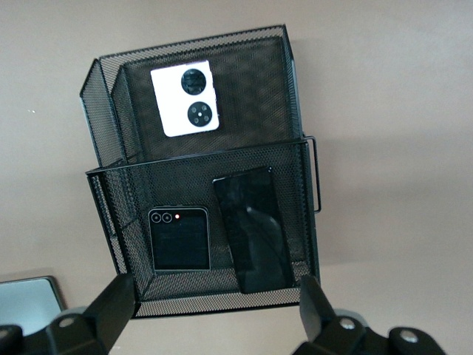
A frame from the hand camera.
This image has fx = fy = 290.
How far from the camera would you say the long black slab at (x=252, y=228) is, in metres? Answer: 0.34 m from the camera.
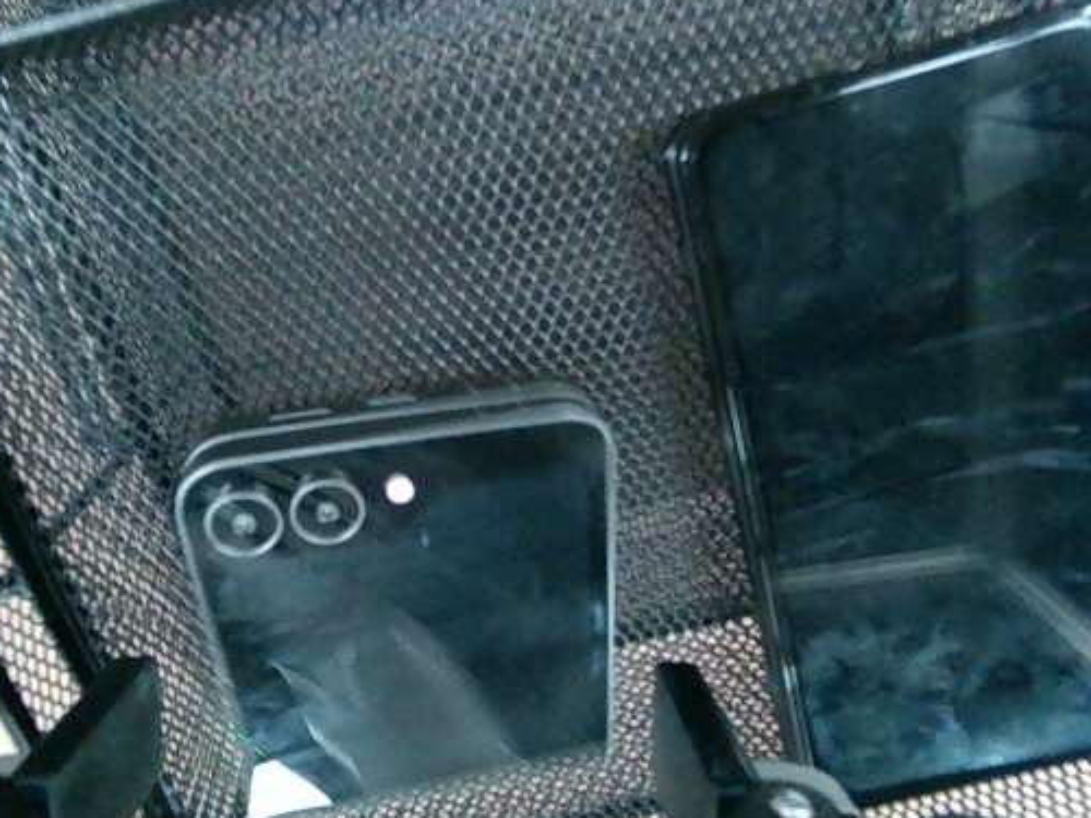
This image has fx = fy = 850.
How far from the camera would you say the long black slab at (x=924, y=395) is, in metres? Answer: 0.15 m from the camera.
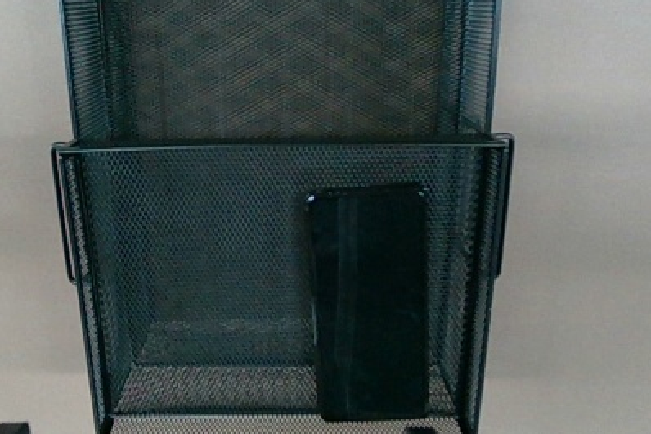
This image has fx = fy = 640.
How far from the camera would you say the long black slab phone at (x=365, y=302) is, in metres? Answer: 0.39 m from the camera.
